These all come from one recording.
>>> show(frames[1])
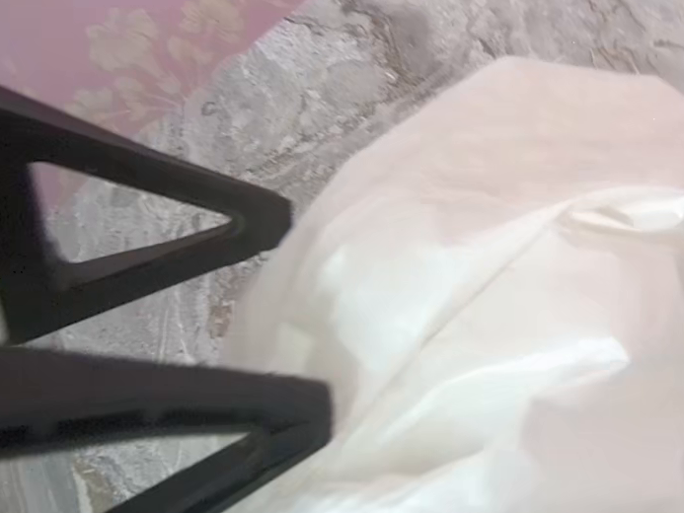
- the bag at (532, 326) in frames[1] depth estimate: 13.5 centimetres
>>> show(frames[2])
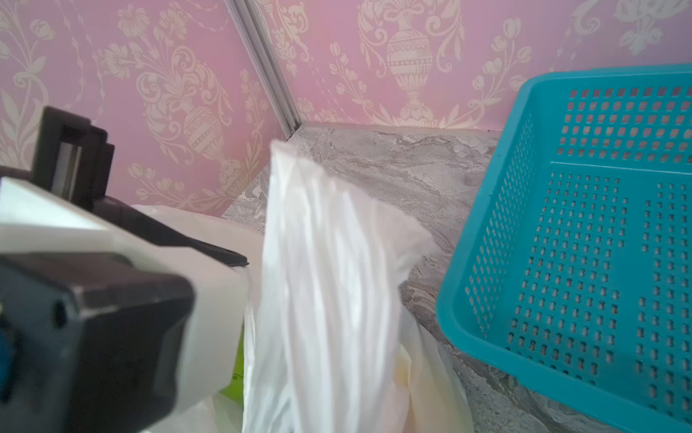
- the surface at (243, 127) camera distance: 68.5 centimetres
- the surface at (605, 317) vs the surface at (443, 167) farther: the surface at (443, 167)
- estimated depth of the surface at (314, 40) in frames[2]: 60.5 centimetres
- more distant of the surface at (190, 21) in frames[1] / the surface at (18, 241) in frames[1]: the surface at (190, 21) in frames[1]
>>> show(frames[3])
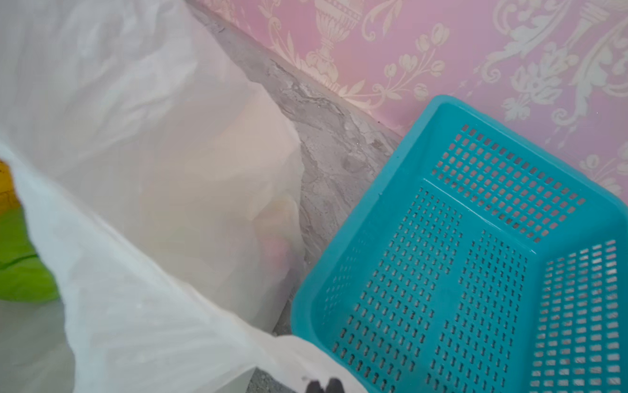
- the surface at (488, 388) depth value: 30.5 centimetres
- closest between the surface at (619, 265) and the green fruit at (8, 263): the green fruit at (8, 263)
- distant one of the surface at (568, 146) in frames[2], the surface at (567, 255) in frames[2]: the surface at (568, 146) in frames[2]
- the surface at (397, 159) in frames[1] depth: 18.6 centimetres
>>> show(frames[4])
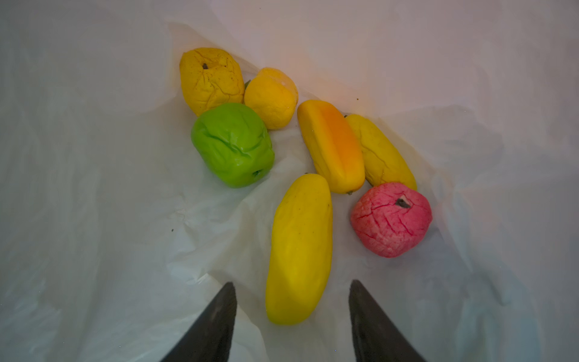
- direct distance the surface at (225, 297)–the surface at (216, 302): 0.5 centimetres
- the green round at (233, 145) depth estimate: 17.9 centimetres
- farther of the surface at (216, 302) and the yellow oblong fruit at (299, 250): the yellow oblong fruit at (299, 250)
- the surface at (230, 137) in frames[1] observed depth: 51.9 centimetres
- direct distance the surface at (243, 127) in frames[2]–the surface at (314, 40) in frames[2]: 22.6 centimetres
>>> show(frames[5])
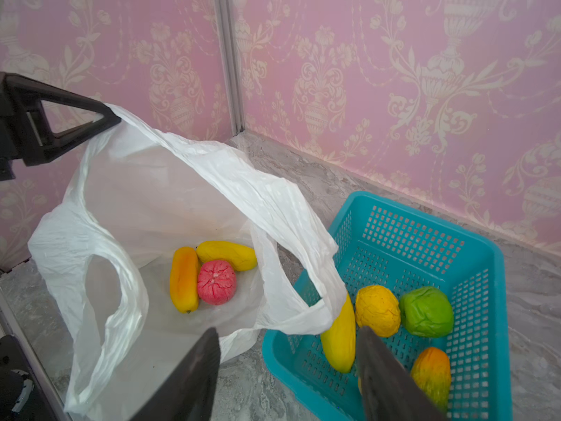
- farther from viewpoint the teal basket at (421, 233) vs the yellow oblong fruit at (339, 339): the teal basket
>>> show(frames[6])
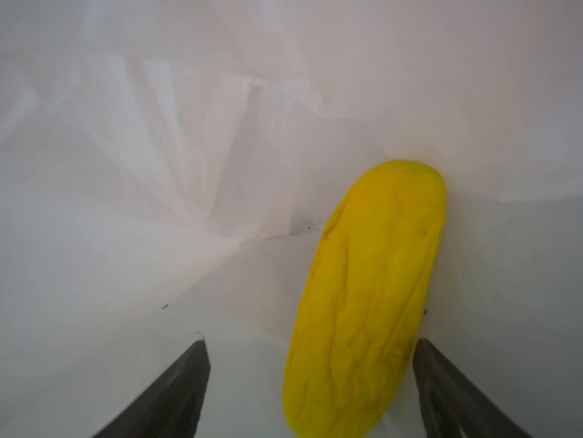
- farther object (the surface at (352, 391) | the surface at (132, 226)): the surface at (132, 226)
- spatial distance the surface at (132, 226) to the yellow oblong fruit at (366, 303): 30.1 centimetres
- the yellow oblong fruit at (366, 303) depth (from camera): 9.9 centimetres
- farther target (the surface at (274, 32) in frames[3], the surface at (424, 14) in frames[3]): the surface at (274, 32) in frames[3]
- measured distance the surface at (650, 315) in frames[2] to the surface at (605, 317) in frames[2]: 3.3 centimetres
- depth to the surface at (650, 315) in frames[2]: 29.8 centimetres
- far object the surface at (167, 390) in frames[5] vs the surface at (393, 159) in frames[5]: the surface at (393, 159) in frames[5]
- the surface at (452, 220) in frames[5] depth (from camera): 57.2 centimetres
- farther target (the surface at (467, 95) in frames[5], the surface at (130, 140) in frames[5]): the surface at (467, 95) in frames[5]
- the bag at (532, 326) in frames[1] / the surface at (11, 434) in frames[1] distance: 8.6 centimetres
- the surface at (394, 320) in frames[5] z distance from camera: 35.4 centimetres
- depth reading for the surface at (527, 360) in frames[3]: 32.4 centimetres
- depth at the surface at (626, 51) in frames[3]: 32.9 centimetres
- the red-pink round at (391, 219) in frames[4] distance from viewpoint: 18.5 centimetres
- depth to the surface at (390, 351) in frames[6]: 9.7 centimetres
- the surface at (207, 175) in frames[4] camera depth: 22.2 centimetres
